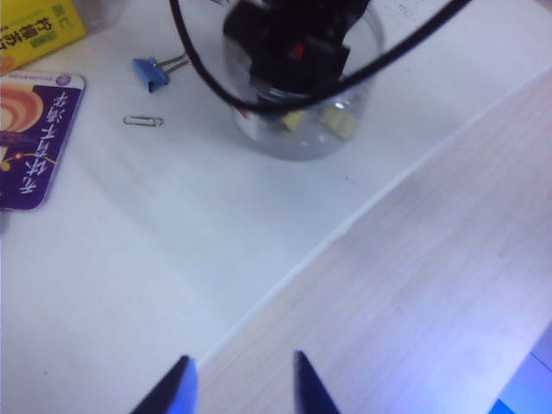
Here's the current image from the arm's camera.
Input: Viewing this photo upside down, on which side of the purple card at x=39, y=103 does the blue binder clip appear: left or right?
Output: left
Input: If this photo were cut into a left photo and a right photo, which one, right or left, would the blue binder clip mostly be missing from?
Output: right
Input: Would turning the camera to the right make the paperclip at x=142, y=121 drift toward the edge of the frame?
Output: yes
Input: In which direction, rightward or leftward from the camera, would a sideways sweep of the purple card at x=39, y=103 bring it into contact with the paperclip?
Output: rightward
